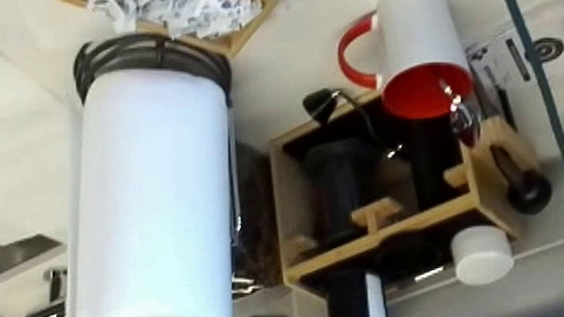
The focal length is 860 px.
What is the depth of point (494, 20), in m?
0.915
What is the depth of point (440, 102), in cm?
85.9
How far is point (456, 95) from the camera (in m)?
0.853
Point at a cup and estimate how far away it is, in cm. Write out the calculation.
Location: (424, 69)
Edge pixels: (345, 75), (458, 38)
Size in pixels = sqrt((458 - 345)^2 + (75 - 38)^2) = 119 px
True size ≈ 11.9 cm
Depth = focal length * true size / size in pixels = 860 * 11.9 / 119 = 86.0 cm
